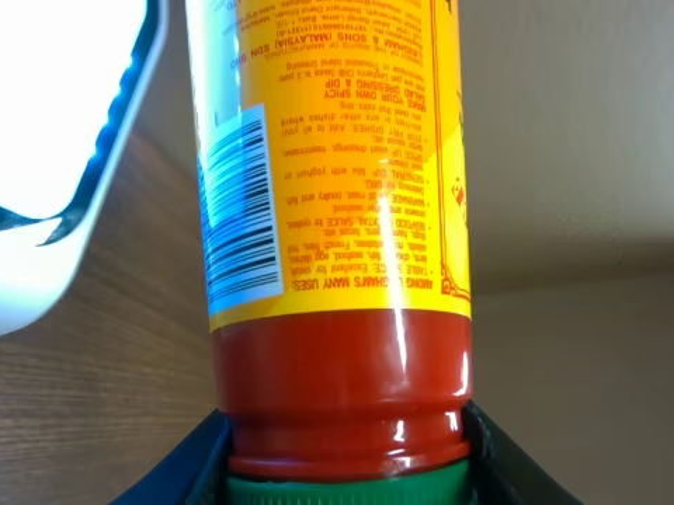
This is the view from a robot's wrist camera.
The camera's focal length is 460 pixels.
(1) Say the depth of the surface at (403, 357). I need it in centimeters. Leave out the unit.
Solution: 6.9
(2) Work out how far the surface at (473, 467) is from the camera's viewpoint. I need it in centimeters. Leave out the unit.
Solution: 7.2
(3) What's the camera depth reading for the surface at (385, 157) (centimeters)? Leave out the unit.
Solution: 7.1
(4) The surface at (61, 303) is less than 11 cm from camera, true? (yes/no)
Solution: no
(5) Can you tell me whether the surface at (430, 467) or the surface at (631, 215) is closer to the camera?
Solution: surface at (430, 467)
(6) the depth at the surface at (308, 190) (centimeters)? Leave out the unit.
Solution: 6.9
